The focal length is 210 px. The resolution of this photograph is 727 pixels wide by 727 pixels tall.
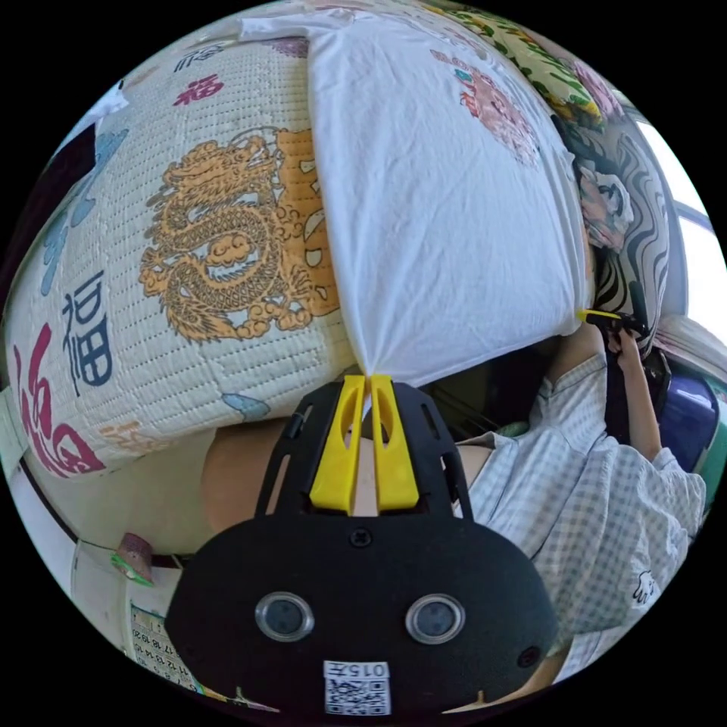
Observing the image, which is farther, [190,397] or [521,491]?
[521,491]

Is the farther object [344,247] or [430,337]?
[430,337]

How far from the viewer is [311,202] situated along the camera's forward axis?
0.358 feet

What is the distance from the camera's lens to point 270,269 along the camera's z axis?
11.1 centimetres

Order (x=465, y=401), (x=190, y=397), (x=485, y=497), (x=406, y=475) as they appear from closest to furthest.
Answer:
(x=406, y=475)
(x=190, y=397)
(x=485, y=497)
(x=465, y=401)

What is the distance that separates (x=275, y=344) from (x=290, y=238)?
67 millimetres

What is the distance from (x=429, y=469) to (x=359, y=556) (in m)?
0.038

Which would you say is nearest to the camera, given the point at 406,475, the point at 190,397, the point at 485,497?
the point at 406,475

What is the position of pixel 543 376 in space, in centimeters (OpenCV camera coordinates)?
(42.6, 1.4, 41.2)

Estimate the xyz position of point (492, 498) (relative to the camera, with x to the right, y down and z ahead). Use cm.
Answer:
(13.2, 13.6, 17.9)

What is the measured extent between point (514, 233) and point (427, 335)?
17.6cm

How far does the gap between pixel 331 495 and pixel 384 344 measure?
0.395ft

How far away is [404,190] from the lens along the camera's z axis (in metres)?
0.125

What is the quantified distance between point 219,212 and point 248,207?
0.019 meters

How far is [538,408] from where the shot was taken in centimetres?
35.3

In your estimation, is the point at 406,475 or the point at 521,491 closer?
the point at 406,475

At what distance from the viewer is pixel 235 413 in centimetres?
12.4

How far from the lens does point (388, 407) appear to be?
9.8cm

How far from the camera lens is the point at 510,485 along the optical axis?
0.622 ft

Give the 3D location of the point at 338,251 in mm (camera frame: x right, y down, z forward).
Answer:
(-19, -74, 120)

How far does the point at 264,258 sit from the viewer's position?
0.353 feet

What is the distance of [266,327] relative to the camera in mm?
117

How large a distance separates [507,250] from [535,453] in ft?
0.851
